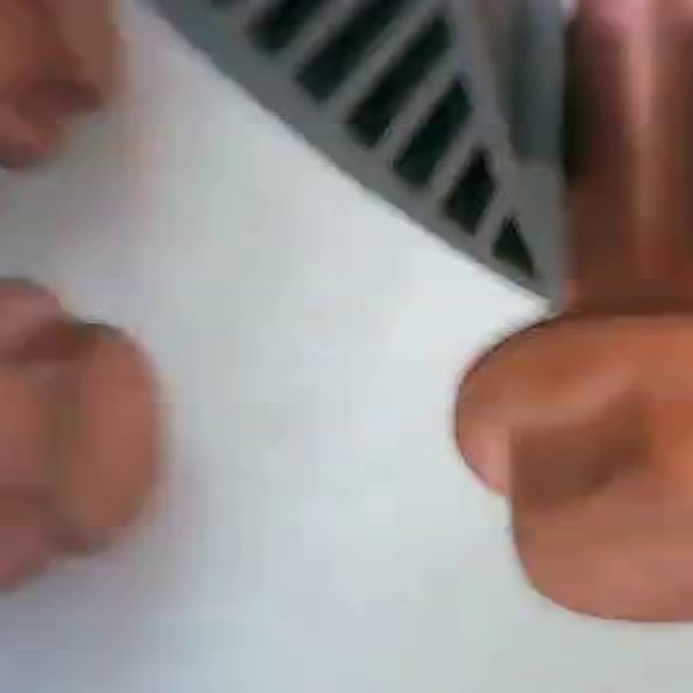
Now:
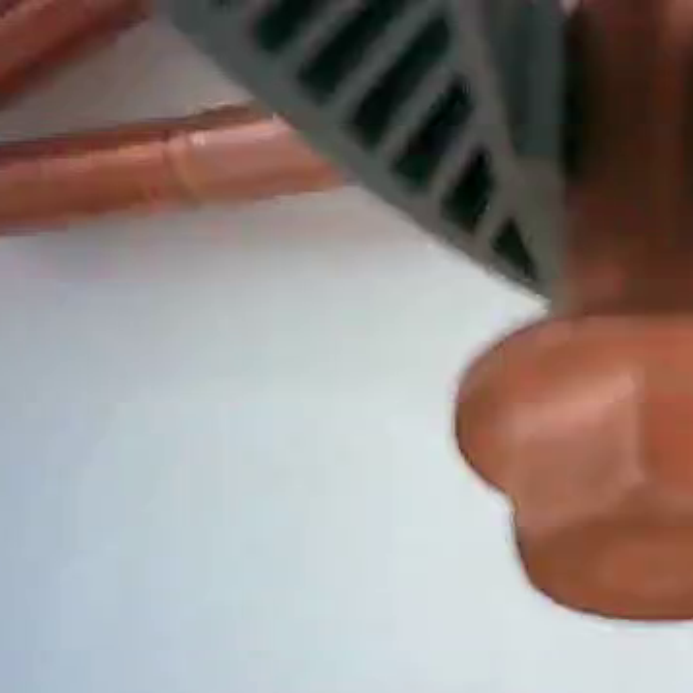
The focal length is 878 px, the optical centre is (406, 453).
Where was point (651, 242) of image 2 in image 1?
moved
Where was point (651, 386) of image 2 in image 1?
moved
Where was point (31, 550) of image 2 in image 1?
[240, 254]
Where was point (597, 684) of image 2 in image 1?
out of view
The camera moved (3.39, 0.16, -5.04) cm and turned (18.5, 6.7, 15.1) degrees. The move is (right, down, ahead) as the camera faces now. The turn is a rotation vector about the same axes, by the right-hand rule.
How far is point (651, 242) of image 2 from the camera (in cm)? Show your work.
Same point in image 1: it moved, so can't triangulate
Depth ≈ 8.0 cm
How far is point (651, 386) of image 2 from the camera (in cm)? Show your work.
Same point in image 1: it moved, so can't triangulate
Depth ≈ 7.2 cm
